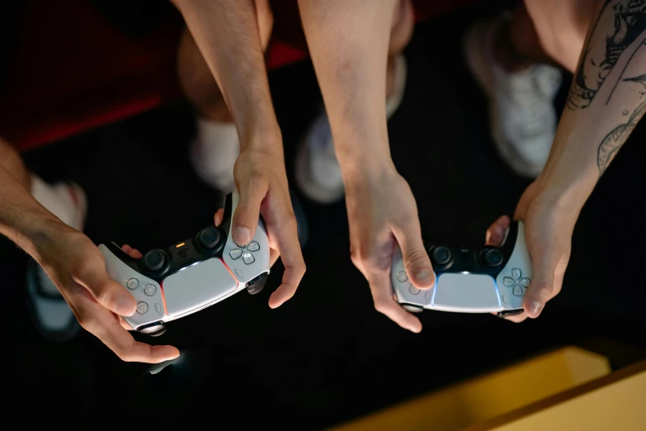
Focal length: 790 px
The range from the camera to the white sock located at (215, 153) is 960 millimeters.
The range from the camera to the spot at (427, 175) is 1020 millimeters.
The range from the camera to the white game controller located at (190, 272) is 722 millimeters.
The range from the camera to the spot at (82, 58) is 964 millimeters.
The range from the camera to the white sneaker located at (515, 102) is 1011 millimeters.
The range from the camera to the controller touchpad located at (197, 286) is 718 millimeters.
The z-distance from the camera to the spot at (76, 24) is 974 millimeters.
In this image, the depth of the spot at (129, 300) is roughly 695 millimeters.
